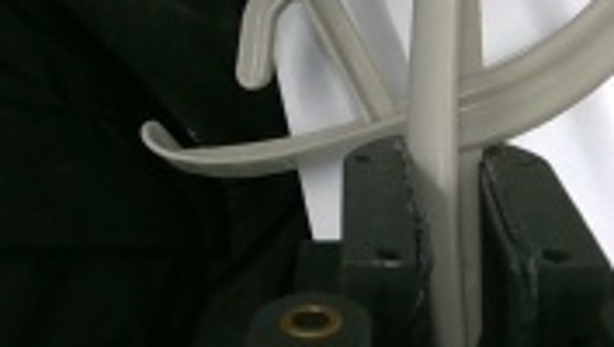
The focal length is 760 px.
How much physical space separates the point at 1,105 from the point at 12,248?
55mm

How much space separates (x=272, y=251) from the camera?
353mm

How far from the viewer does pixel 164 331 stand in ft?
1.07

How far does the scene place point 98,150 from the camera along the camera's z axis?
0.31 metres

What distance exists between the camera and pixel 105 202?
305mm

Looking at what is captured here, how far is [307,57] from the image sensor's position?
24.1 cm

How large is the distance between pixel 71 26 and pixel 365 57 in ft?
0.67

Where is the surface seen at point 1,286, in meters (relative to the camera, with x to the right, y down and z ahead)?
(-0.106, 0.039, 0.275)

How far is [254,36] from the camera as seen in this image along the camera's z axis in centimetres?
22.6

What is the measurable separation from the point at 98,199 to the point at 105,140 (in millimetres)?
26

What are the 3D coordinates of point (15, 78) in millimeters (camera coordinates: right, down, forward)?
(-112, -37, 303)

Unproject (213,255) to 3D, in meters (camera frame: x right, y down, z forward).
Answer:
(-0.041, 0.036, 0.345)

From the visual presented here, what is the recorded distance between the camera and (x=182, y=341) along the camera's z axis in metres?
0.34

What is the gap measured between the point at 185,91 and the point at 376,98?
179 mm

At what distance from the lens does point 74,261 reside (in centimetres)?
29.3

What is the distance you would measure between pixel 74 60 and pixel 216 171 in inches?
5.09

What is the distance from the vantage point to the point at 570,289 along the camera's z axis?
0.231ft
